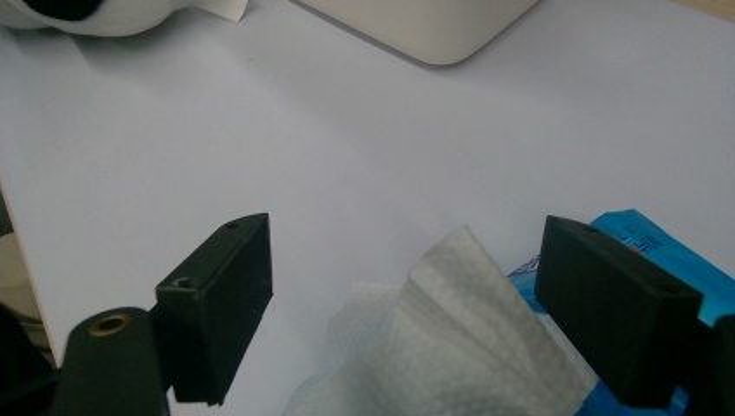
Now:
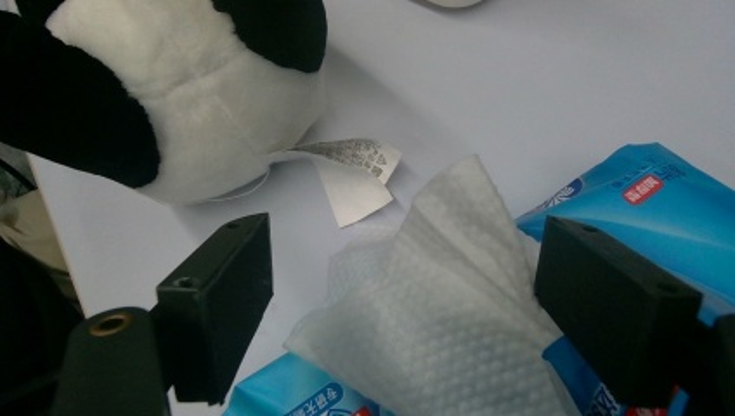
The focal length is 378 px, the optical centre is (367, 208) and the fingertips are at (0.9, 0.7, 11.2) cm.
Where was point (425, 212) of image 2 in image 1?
[422, 283]
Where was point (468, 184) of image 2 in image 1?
[464, 255]
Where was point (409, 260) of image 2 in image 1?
[409, 329]
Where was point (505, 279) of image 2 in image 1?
[507, 352]
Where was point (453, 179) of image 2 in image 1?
[448, 251]
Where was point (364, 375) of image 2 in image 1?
out of view
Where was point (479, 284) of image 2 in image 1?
[480, 356]
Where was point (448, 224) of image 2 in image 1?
[445, 295]
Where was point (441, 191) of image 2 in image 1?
[437, 263]
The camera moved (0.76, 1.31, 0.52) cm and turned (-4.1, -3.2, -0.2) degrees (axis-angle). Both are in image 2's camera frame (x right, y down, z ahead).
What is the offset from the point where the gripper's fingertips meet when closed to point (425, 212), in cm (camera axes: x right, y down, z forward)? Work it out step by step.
Match in image 1: (422, 283)
Lens distortion: small
Without the rotation = (422, 283) rotated by (4.1, 3.2, 0.2) degrees = (443, 256)
Shift in y = 256 - 212 = 44 px
Pixels from centre = 256 - 208 = 48 px
Depth = (focal length * move down - pixels from centre * move ahead) / shift = (378 * 1.31 - 48 * 0.52) / 44 = (495.18 - 24.96) / 44 = 470.22 / 44 = 10.7 cm
Right of the camera = (x - centre x) * depth / focal length = (425 - 367) * 10.7 / 378 = 1.6 cm
Down from the camera = (y - centre y) * depth / focal length = (212 - 208) * 10.7 / 378 = 0.1 cm
From the fingertips = (right, down, depth) - fingertips = (1.6, 0.1, 10.7) - (0.9, 0.7, 11.2) = (0.7, -0.6, -0.5) cm
Would the fingertips close on that exact spot? yes
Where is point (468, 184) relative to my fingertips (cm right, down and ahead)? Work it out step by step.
Match in image 1: (464, 255)
Lens distortion: small
Without the rotation = (464, 255) rotated by (4.1, 3.2, 0.2) degrees = (486, 229)
Shift in y = 229 - 184 = 45 px
Pixels from centre = 229 - 208 = 21 px
Depth = (focal length * move down - pixels from centre * move ahead) / shift = (378 * 1.31 - 21 * 0.52) / 45 = (495.18 - 10.92) / 45 = 484.26 / 45 = 10.8 cm
Right of the camera = (x - centre x) * depth / focal length = (468 - 367) * 10.8 / 378 = 2.9 cm
Down from the camera = (y - centre y) * depth / focal length = (184 - 208) * 10.8 / 378 = -0.7 cm
From the fingertips = (right, down, depth) - fingertips = (2.9, -0.7, 10.8) - (0.9, 0.7, 11.2) = (2.0, -1.4, -0.4) cm
Would the fingertips close on that exact spot? maybe
